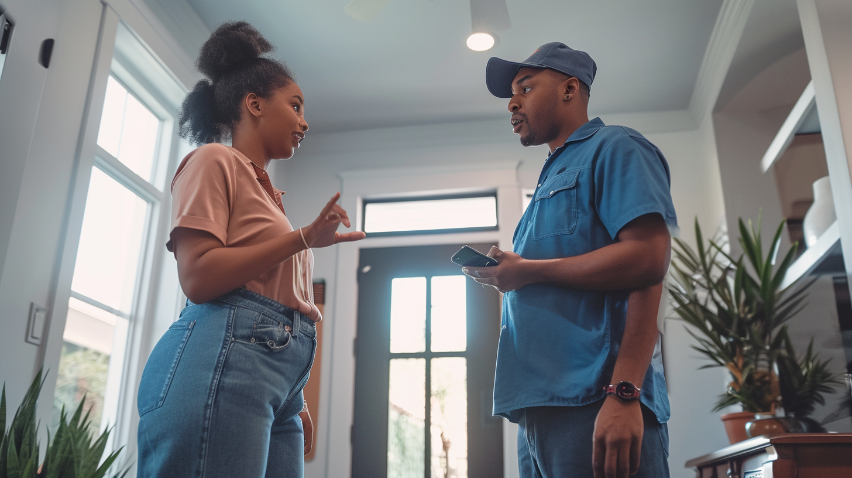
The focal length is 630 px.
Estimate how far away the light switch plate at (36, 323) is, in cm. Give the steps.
Endpoints: (39, 305), (33, 344)
Actual size: about 13.4 cm
Size in the image = sqrt((39 - 33)^2 + (344 - 305)^2) = 39 px
Depth = focal length * actual size / size in the image = 630 * 13.4 / 39 = 216.5 cm
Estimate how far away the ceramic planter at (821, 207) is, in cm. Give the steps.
Endpoints: (828, 176), (810, 247)
Actual size: about 31.3 cm
Size in the image = sqrt((828 - 810)^2 + (247 - 176)^2) = 73 px
Depth = focal length * actual size / size in the image = 630 * 31.3 / 73 = 270.1 cm
